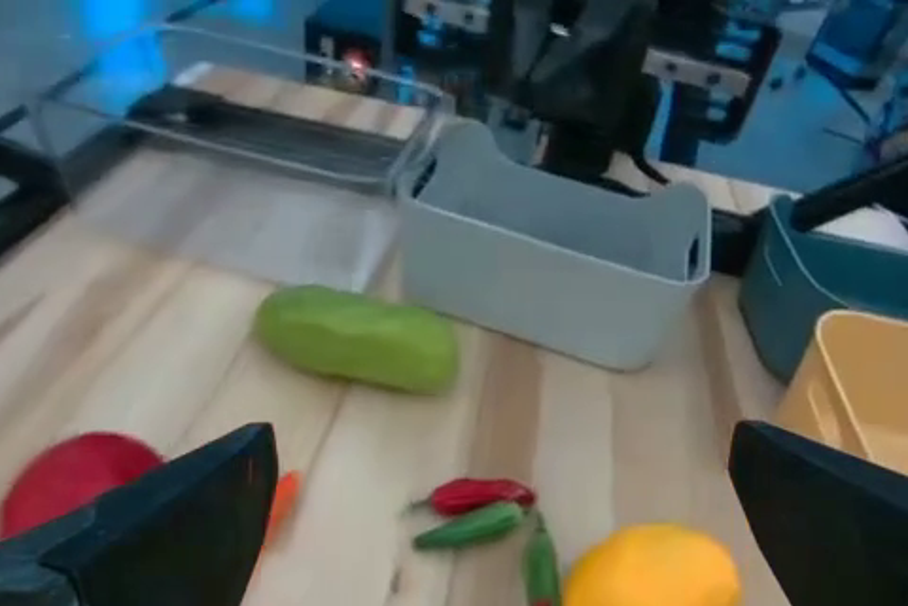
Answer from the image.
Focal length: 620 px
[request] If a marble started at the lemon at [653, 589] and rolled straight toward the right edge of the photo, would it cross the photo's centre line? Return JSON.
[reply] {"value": "no"}
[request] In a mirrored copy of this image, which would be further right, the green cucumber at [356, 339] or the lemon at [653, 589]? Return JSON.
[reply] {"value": "the green cucumber"}
